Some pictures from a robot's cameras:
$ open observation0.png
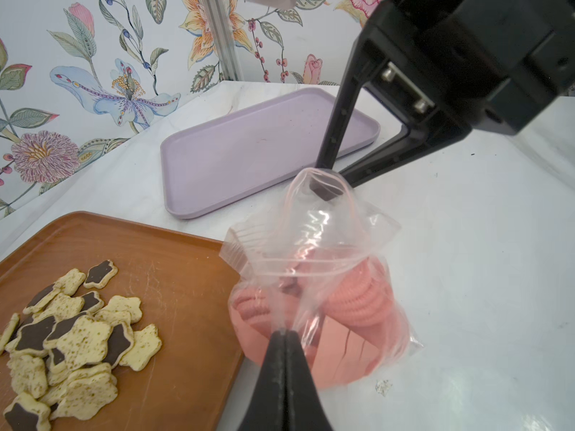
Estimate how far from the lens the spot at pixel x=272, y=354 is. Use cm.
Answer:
8.1 centimeters
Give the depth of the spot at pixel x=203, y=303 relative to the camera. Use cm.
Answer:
21.1 centimeters
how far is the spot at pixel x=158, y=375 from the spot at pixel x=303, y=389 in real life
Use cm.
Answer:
16.1 centimeters
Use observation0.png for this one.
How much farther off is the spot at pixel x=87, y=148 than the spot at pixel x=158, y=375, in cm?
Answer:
27.6 centimeters
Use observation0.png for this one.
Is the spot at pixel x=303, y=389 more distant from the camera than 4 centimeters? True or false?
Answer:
true
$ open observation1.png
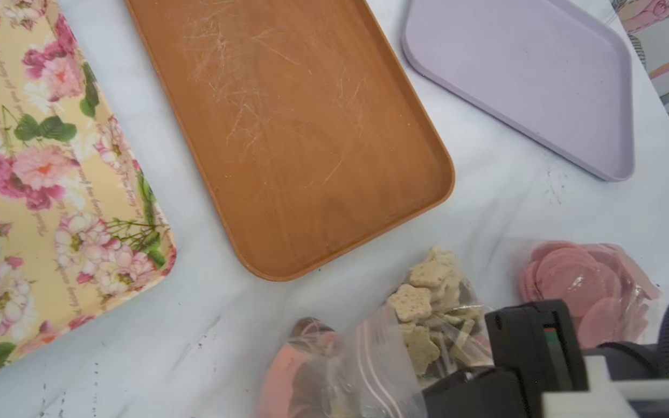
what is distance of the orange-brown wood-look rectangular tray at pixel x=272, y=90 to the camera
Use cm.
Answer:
31.3 centimeters
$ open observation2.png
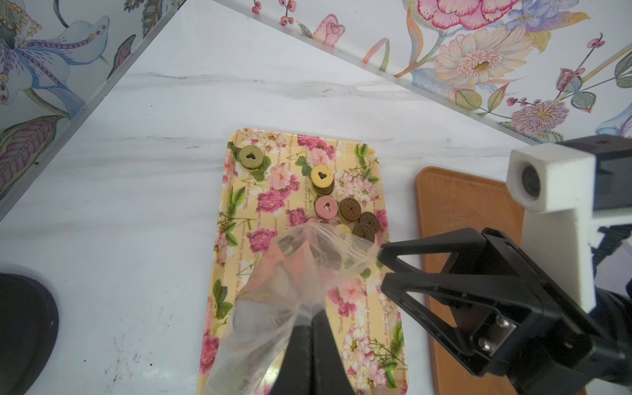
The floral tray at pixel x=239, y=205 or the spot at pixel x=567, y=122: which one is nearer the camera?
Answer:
the floral tray at pixel x=239, y=205
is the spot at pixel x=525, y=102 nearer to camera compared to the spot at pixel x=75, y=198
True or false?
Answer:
false
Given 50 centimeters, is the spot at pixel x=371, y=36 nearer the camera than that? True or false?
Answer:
true
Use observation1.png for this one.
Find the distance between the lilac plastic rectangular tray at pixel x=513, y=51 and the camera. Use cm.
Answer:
46.6 centimeters
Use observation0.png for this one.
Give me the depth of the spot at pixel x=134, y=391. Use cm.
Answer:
17.3 centimeters
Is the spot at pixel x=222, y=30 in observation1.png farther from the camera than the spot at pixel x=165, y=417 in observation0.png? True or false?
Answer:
true
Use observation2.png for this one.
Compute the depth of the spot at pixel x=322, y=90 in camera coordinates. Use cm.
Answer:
36.7 centimeters
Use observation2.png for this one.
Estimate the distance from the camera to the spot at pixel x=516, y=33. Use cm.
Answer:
34.4 centimeters
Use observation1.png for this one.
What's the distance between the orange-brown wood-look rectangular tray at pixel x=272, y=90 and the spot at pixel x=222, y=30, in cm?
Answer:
6.5 centimeters
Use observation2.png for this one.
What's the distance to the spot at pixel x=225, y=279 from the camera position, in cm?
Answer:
23.8 centimeters
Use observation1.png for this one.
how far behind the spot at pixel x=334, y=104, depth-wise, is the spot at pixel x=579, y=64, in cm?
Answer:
17.6 centimeters
